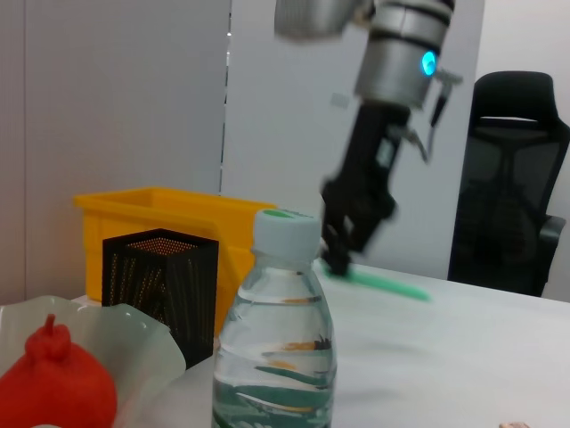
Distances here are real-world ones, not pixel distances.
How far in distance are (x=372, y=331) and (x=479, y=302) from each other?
21.0 centimetres

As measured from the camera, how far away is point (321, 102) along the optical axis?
894 mm

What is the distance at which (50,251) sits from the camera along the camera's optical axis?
635 millimetres

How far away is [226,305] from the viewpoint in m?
0.533

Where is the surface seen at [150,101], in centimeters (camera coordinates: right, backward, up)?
(-17.8, -75.7, 16.0)

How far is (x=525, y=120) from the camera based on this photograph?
2.152 metres

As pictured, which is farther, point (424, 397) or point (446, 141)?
point (446, 141)

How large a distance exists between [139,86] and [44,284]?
0.934 feet

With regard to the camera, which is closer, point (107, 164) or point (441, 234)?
point (107, 164)

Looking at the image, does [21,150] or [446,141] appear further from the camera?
[446,141]

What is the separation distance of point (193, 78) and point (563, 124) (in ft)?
5.754

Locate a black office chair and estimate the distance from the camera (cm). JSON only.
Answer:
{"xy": [508, 177], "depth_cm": 216.4}

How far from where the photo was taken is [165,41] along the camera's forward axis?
0.767m

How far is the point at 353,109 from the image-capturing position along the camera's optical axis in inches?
34.73

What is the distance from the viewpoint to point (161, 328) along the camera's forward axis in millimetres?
420

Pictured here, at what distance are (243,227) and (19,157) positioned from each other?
257 millimetres

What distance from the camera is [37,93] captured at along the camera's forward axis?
590mm

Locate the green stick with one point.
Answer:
(383, 283)

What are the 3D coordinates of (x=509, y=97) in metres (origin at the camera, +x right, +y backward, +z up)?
(0.916, -2.174, 0.471)
